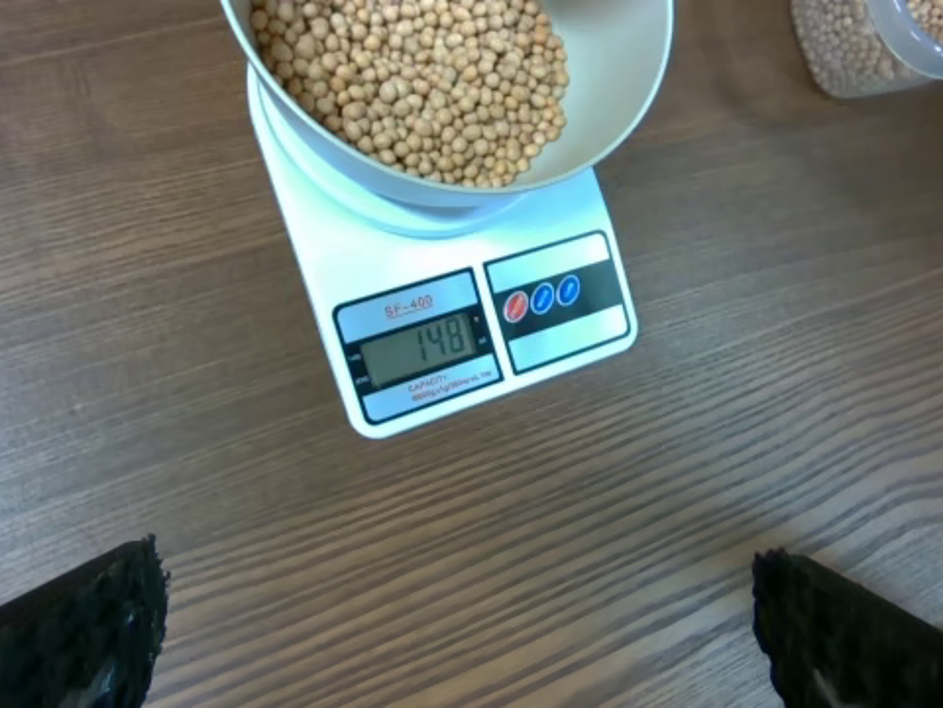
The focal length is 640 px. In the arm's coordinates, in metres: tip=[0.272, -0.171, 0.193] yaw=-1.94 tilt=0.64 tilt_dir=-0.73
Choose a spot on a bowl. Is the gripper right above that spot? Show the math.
Bowl: at (615, 32)
Going straight down, the gripper lands at: (357, 487)
Error right in the image ≈ 0.095 m
Error up in the image ≈ 0.193 m
Image right, in the arm's axes = (cos(yaw), sin(yaw)) = (cos(-1.94), sin(-1.94)) = (-0.361, -0.933)
Image up, in the arm's axes = (-sin(yaw), cos(yaw)) = (0.933, -0.361)
Move = error right × image right + error up × image up = 0.095 × (-0.361, -0.933) + 0.193 × (0.933, -0.361) = (0.146, -0.158) m
Target = tip + move = (0.272, -0.171) + (0.146, -0.158) = (0.418, -0.329) m
Length of the move = √(0.146² + (-0.158)²) = 0.215 m
Lined up (within 0.02 m)? 0.215 ≥ 0.02, so no
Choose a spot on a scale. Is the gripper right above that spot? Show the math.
Scale: at (470, 297)
Going straight down, the gripper lands at: (357, 487)
Error right in the image ≈ 0.047 m
Error up in the image ≈ 0.087 m
Image right, in the arm's axes = (cos(yaw), sin(yaw)) = (cos(-1.94), sin(-1.94)) = (-0.361, -0.933)
Image up, in the arm's axes = (-sin(yaw), cos(yaw)) = (0.933, -0.361)
Move = error right × image right + error up × image up = 0.047 × (-0.361, -0.933) + 0.087 × (0.933, -0.361) = (0.064, -0.075) m
Target = tip + move = (0.272, -0.171) + (0.064, -0.075) = (0.336, -0.246) m
Length of the move = √(0.064² + (-0.075)²) = 0.099 m
Lined up (within 0.02 m)? 0.099 ≥ 0.02, so no
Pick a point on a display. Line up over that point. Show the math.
Display: at (431, 345)
Going straight down, the gripper lands at: (357, 487)
Error right in the image ≈ 0.030 m
Error up in the image ≈ 0.065 m
Image right, in the arm's axes = (cos(yaw), sin(yaw)) = (cos(-1.94), sin(-1.94)) = (-0.361, -0.933)
Image up, in the arm's axes = (-sin(yaw), cos(yaw)) = (0.933, -0.361)
Move = error right × image right + error up × image up = 0.030 × (-0.361, -0.933) + 0.065 × (0.933, -0.361) = (0.050, -0.051) m
Target = tip + move = (0.272, -0.171) + (0.050, -0.051) = (0.322, -0.222) m
Length of the move = √(0.050² + (-0.051)²) = 0.071 m
Lined up to begin with (within 0.02 m)? 0.071 ≥ 0.02, so no
